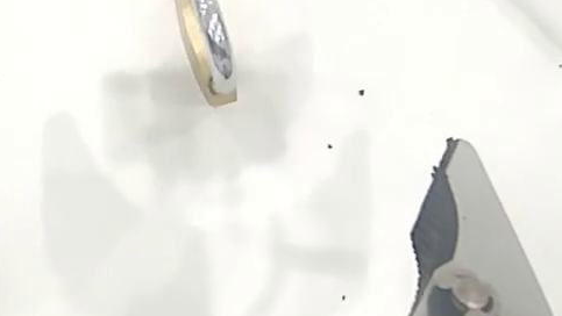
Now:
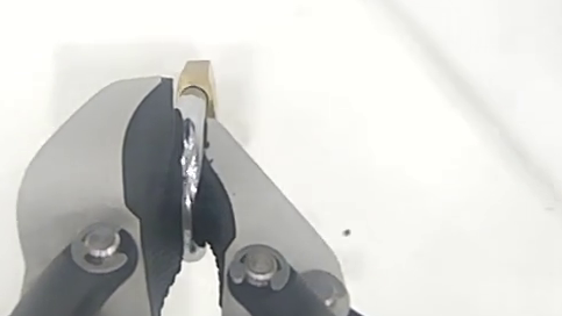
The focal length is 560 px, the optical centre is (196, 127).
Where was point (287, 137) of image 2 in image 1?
[296, 2]
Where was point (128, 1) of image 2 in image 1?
out of view
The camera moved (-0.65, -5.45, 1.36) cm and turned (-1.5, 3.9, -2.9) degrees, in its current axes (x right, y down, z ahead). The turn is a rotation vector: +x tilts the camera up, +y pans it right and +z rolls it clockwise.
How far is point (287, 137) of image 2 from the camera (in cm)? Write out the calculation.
In image 1: (296, 2)
Lens distortion: small
Without the rotation = (296, 2) rotated by (1.5, -3.9, 2.9) degrees = (264, -8)
Shift in y = -8 - 137 = -145 px
Pixels from centre = -8 - 127 = -135 px
Depth = (focal length × move down - pixels from centre × move ahead) / shift = (560 × (-5.45) - (-135) × 1.36) / (-145) = (-3052 - (-183.6)) / (-145) = -2868.4 / (-145) = 19.8 cm
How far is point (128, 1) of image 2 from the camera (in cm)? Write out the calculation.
In image 1: out of view, so can't triangulate
Estimated depth ≈ 18.7 cm
